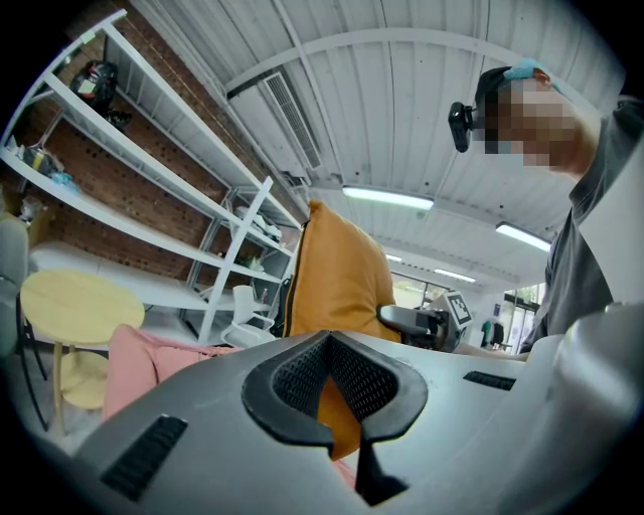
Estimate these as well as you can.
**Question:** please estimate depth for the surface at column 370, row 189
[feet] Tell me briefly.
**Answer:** Maybe 5.9 feet.

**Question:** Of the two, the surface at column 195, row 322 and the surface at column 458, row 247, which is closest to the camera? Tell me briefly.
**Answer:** the surface at column 195, row 322

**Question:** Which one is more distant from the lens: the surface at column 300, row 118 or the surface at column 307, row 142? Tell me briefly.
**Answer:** The surface at column 307, row 142.

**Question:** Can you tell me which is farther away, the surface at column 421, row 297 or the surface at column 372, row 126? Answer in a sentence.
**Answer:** The surface at column 421, row 297 is more distant.

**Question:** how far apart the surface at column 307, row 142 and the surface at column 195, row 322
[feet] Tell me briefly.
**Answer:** About 8.2 feet apart.

